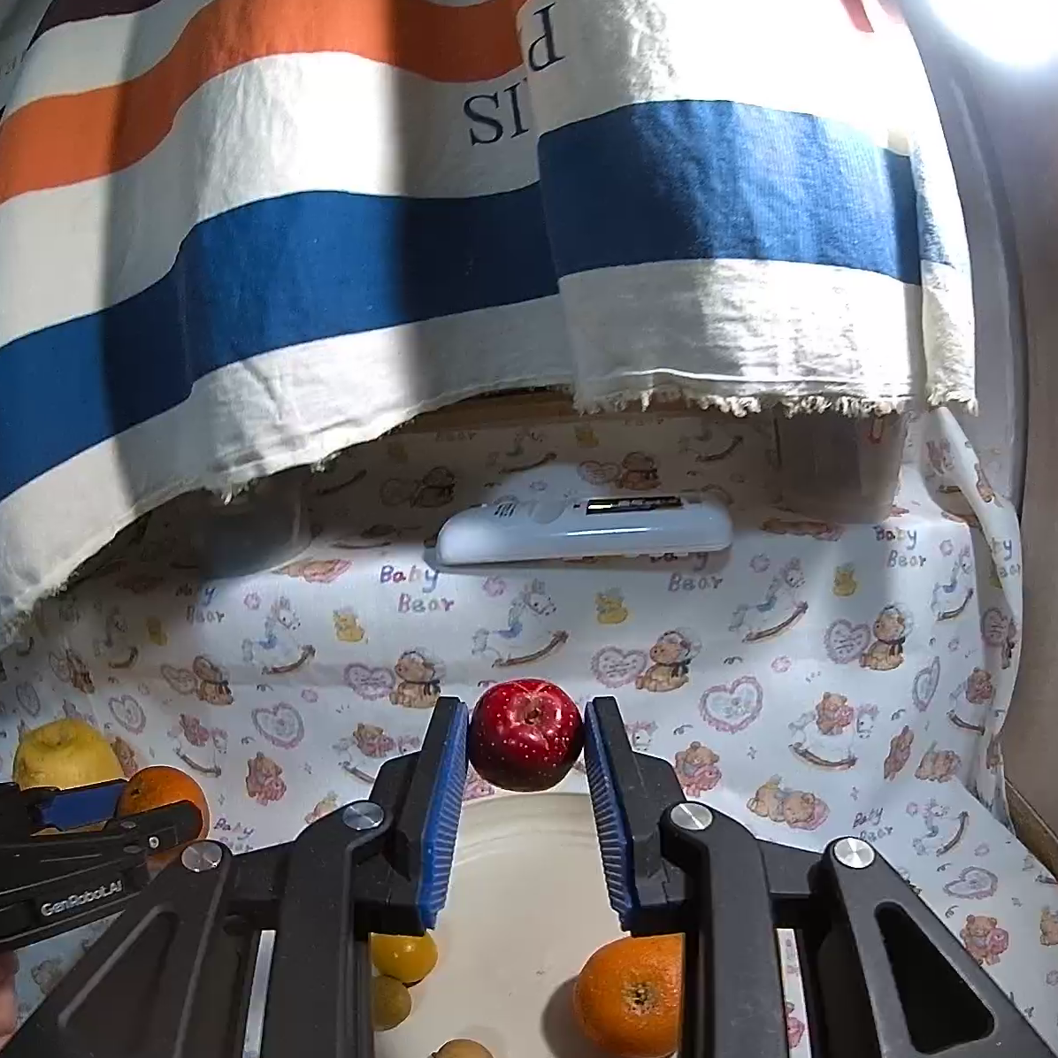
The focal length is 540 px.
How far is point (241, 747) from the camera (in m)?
0.302
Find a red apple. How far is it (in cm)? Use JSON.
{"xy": [526, 732], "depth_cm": 11.7}
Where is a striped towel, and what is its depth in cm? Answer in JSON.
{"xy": [349, 241], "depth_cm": 18.9}
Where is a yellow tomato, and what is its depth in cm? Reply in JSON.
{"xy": [404, 954], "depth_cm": 17.5}
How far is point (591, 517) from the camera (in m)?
0.247
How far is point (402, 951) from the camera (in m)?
0.176
